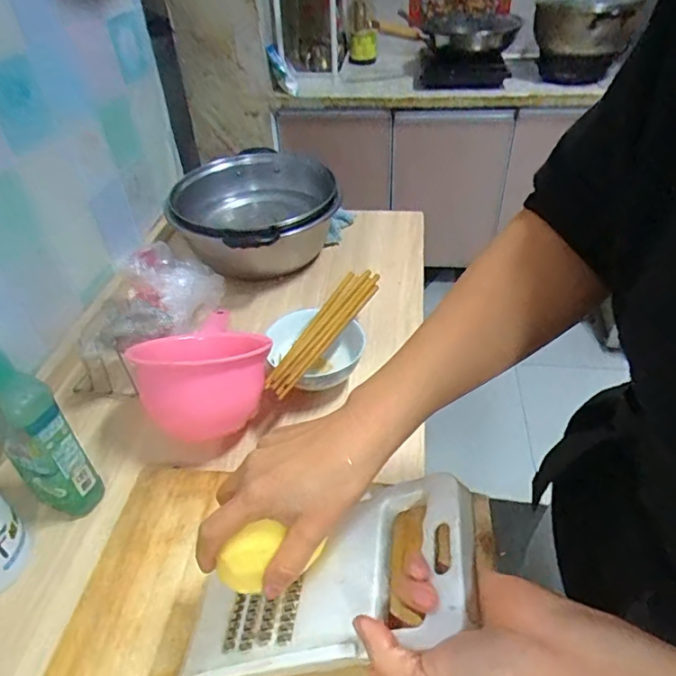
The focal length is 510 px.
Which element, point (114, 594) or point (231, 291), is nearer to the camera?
point (114, 594)

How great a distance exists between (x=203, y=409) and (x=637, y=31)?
182.9 centimetres

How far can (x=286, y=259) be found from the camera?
0.844 metres

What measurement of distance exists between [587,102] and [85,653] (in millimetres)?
1858

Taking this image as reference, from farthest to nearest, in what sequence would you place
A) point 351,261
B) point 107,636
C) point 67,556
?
1. point 351,261
2. point 67,556
3. point 107,636

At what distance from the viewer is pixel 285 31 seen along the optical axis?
1.734 meters

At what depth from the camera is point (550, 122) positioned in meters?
1.650

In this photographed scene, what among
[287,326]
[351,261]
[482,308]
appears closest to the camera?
[482,308]

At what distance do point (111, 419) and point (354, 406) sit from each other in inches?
17.11

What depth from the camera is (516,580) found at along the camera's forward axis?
0.259 metres

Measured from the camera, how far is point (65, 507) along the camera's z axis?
20.52 inches

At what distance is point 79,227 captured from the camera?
866mm

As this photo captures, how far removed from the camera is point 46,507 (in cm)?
52.8

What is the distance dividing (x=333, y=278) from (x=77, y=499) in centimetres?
52.3

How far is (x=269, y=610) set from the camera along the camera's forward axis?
34.5 centimetres

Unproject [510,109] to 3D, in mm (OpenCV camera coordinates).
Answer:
(558, -739, 1644)

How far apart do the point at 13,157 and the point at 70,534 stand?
50.2 cm

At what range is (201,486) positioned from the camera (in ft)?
1.749

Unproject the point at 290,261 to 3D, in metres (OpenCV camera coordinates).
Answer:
(-0.079, -0.127, 0.848)

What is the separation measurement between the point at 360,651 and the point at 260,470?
4.54 inches

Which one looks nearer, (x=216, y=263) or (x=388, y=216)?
(x=216, y=263)

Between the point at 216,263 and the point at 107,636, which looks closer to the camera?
the point at 107,636

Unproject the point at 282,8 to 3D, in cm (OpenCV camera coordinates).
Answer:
(-18.2, -108.2, 167.1)
